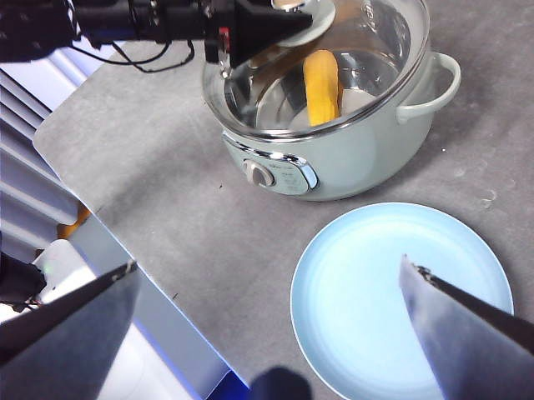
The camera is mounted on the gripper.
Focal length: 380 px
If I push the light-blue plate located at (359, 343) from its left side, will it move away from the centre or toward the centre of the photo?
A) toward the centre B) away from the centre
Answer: B) away from the centre
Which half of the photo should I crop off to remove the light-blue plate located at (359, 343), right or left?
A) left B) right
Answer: B) right
